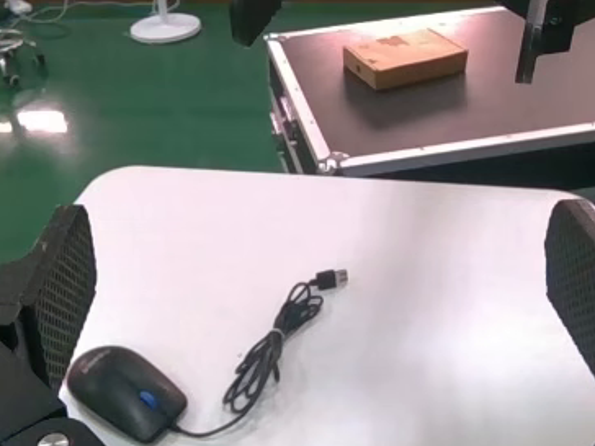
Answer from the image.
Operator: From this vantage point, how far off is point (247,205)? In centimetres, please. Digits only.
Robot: 81.3
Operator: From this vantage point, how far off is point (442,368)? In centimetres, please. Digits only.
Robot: 62.6
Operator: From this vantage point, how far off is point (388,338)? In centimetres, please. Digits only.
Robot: 65.2
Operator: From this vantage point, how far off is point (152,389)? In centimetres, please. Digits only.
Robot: 58.5
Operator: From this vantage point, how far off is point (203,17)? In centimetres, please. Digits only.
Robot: 359.2
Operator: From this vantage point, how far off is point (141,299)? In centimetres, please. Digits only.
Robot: 68.2
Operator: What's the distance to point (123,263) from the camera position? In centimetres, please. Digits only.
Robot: 72.2
